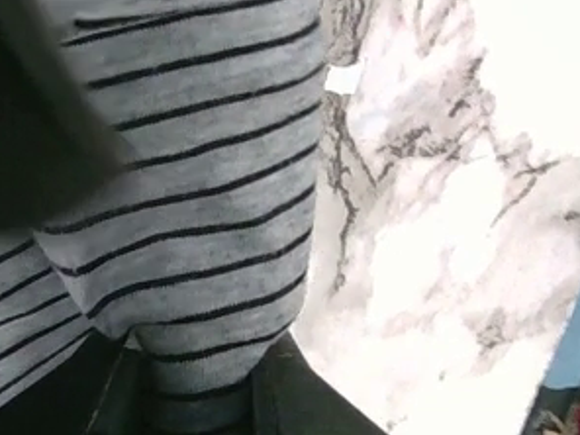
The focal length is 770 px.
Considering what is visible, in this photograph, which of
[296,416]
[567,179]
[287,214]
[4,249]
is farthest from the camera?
[567,179]

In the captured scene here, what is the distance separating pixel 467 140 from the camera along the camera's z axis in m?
0.161

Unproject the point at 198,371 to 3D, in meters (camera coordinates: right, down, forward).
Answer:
(-0.013, 0.022, 0.109)

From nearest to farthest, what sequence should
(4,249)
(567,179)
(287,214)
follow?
(287,214), (4,249), (567,179)

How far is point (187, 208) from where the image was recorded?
0.104 metres

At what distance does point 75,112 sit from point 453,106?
3.88 inches

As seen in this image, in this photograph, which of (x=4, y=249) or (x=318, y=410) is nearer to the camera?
(x=318, y=410)

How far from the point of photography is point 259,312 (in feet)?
0.362

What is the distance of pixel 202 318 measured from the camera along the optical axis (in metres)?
0.109

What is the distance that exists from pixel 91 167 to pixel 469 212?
103mm

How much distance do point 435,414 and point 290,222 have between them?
94mm

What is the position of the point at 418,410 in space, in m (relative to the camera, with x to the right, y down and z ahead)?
(0.030, 0.045, 0.181)

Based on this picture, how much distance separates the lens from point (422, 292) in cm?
17.0

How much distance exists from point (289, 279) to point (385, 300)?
0.061 metres

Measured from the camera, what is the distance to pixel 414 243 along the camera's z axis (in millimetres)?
165

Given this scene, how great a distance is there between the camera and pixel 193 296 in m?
0.108

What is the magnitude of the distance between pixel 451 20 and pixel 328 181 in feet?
0.128

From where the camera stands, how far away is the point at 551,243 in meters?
0.176

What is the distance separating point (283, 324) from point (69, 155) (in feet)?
0.155

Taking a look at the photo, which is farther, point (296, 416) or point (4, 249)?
point (4, 249)

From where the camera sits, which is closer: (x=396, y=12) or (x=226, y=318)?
(x=226, y=318)

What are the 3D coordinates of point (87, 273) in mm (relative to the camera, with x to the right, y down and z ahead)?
(-30, 8, 110)

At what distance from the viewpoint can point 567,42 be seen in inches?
6.30
